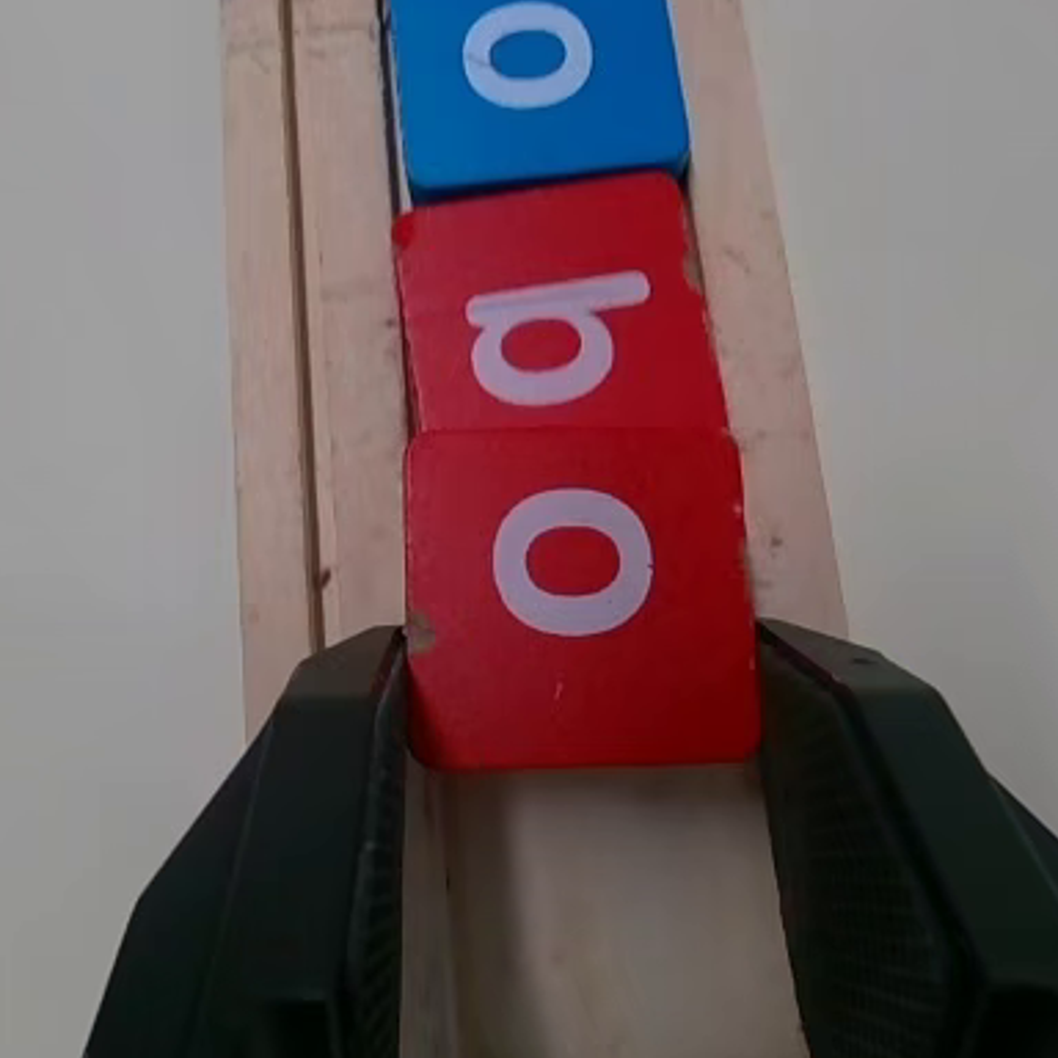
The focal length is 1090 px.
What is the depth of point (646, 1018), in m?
0.096
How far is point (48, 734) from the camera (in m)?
0.118
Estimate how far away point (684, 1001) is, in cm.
9.6
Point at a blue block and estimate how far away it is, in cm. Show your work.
Position in the image: (538, 75)
Edge pixels: (398, 75), (672, 45)
Apparent span = √((672 - 398)² + (75 - 45)²) = 276 px
Actual span ≈ 2.9 cm
Distance = focal length × actual span / apparent span = 1090 × 2.9 / 276 = 11.5 cm
